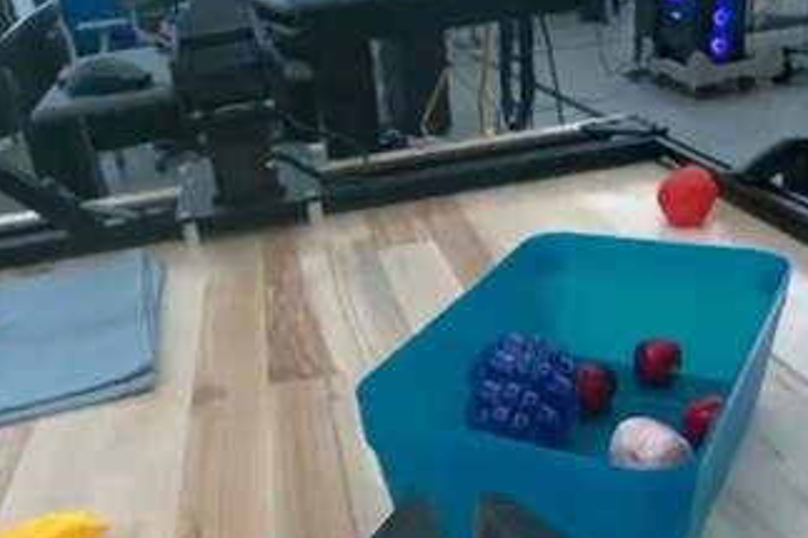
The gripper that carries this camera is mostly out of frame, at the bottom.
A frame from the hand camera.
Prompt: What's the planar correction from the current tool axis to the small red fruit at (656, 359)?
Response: 12.5 cm right and 7.2 cm down

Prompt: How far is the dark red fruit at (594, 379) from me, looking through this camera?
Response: 37.8 cm

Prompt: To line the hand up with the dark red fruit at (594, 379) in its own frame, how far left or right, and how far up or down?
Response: 9.0 cm right and 7.5 cm down

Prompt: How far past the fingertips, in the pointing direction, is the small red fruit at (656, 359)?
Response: 27.9 cm

